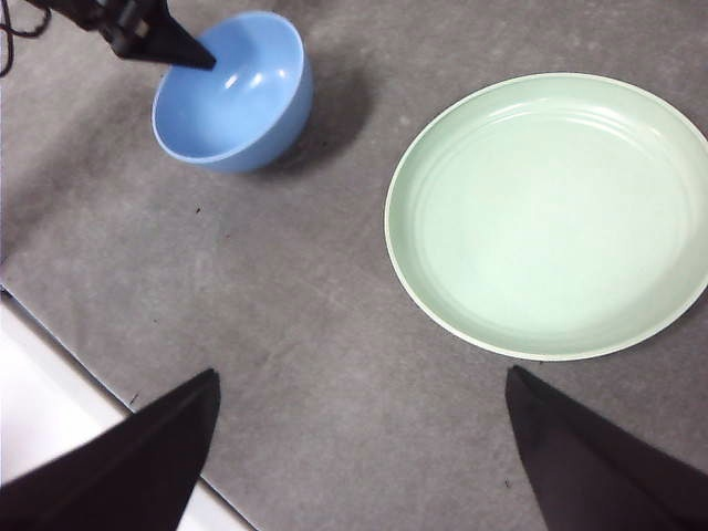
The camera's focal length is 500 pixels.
As for the bowl at (232, 95) and the plate at (553, 210), the farther away is the bowl.
The desk at (277, 298) has a depth from the camera of 37.1 cm.
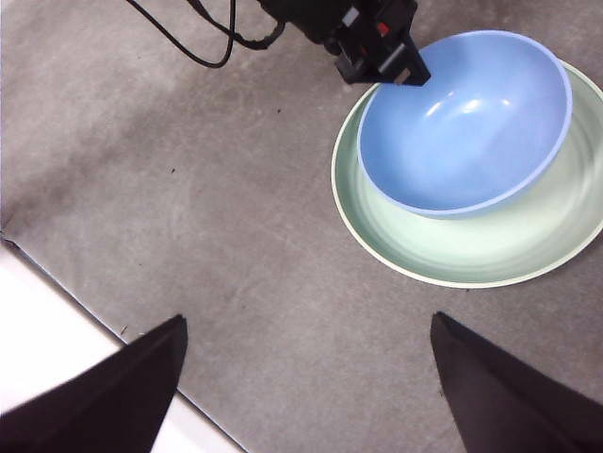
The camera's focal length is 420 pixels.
As for the plate at (471, 249) and the surface at (140, 416), the farther away is the plate at (471, 249).
The bowl at (462, 124) has a depth from the camera of 33.0 cm.
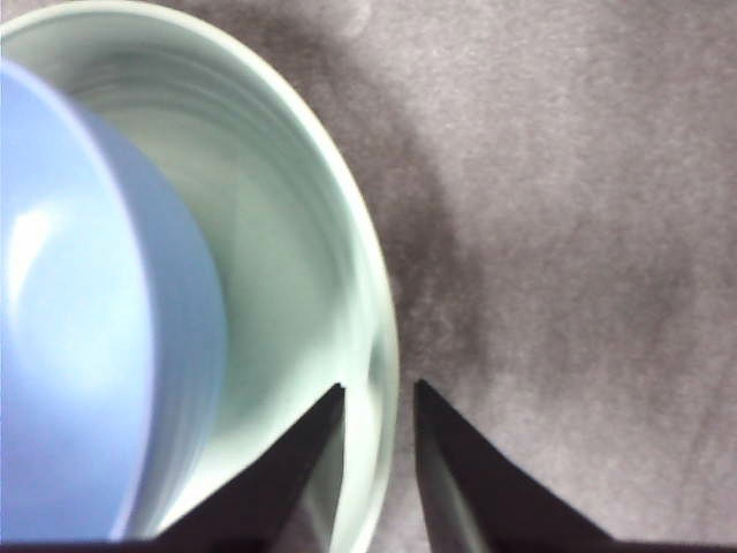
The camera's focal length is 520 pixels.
As for the bowl at (80, 312) and the surface at (472, 227), the farther away is the bowl at (80, 312).
The tabletop at (575, 230) has a depth from the camera of 13.2 cm.
